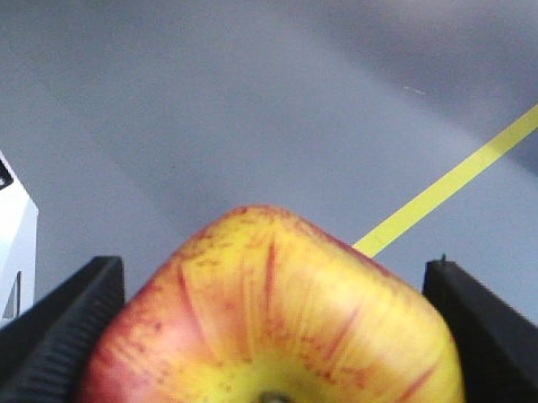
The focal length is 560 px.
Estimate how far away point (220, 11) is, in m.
2.097
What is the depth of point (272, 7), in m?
2.094
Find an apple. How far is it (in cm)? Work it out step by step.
Location: (269, 335)
Edges: (109, 326), (445, 326)
Apparent size = 445 - 109 = 336 px
Real size ≈ 5.6 cm
Depth = focal length * real size / apparent size = 560 * 5.6 / 336 = 9.3 cm
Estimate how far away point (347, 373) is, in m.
0.087
